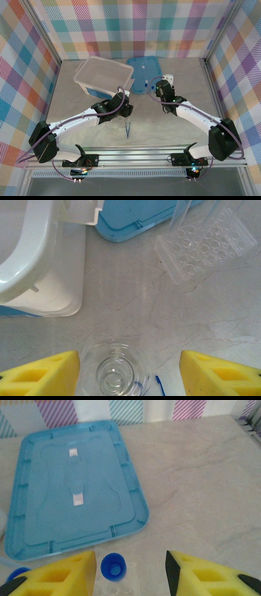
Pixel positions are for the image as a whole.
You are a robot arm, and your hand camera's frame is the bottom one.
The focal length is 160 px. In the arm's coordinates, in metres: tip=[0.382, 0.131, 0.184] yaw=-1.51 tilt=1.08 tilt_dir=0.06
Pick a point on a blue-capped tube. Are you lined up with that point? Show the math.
Blue-capped tube: pixel (113, 566)
Spot straight below the gripper: (131, 562)
Gap right in the picture ≈ -0.012 m
Gap up in the picture ≈ -0.001 m
Picture right, in the arm's axes = (cos(yaw), sin(yaw)) = (cos(-1.51), sin(-1.51)) = (0.061, -0.998)
Picture up, in the arm's axes = (-sin(yaw), cos(yaw)) = (0.998, 0.061)
Move = gap right × picture right + gap up × picture up = -0.012 × (0.061, -0.998) + (-0.001) × (0.998, 0.061) = (-0.002, 0.012) m
Target = tip + move = (0.382, 0.131) + (-0.002, 0.012) = (0.380, 0.143) m
Length of the move = √((-0.002)² + 0.012²) = 0.012 m
Lined up (within 0.02 m)? 0.012 < 0.02, so yes
